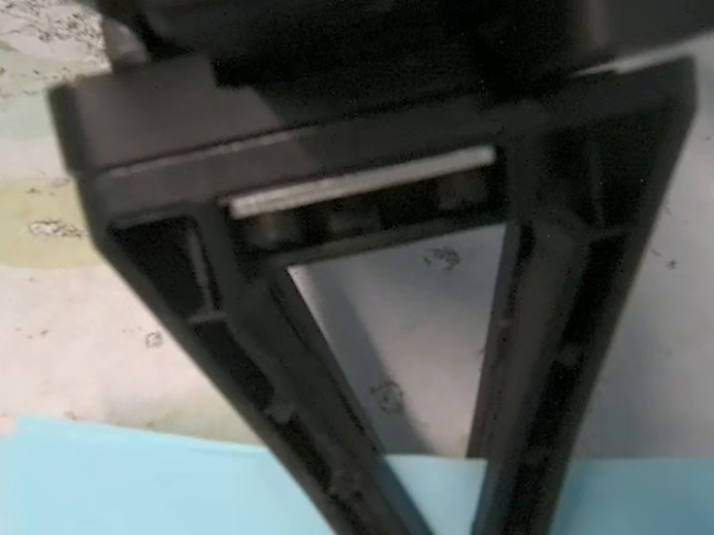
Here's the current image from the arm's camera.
front-most of the surface at 121,526, the surface at 39,10:
The surface at 121,526.
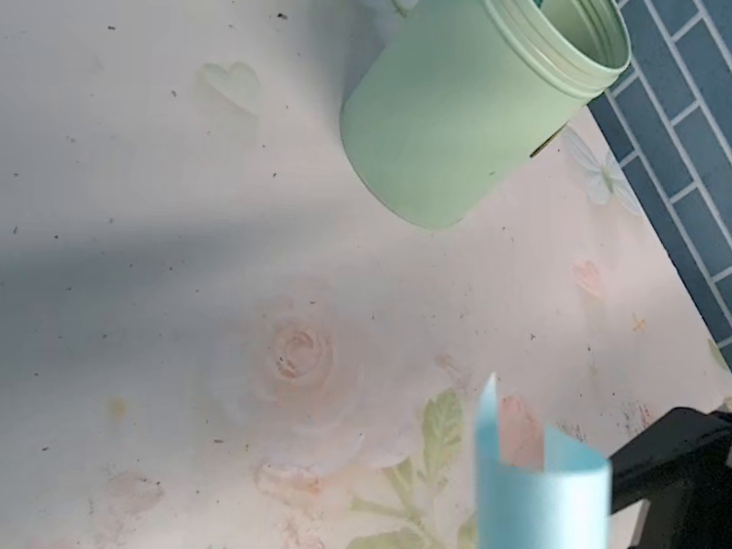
front-most of the surface at 494,248, the surface at 405,518:
The surface at 405,518.
